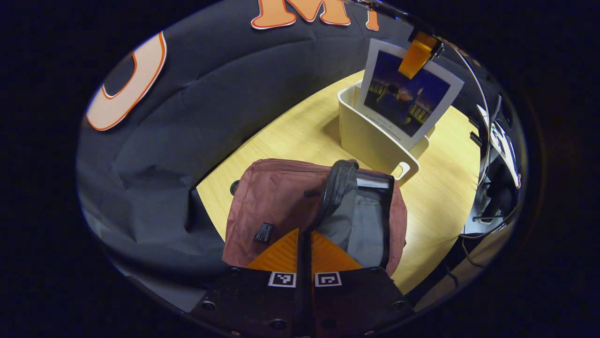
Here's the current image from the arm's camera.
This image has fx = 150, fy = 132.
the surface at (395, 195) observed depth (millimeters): 280
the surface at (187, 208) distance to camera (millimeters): 391
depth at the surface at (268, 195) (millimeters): 287
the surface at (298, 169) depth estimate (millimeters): 300
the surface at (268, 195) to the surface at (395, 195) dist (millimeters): 274
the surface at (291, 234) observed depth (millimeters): 131
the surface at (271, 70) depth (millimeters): 290
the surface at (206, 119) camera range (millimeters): 297
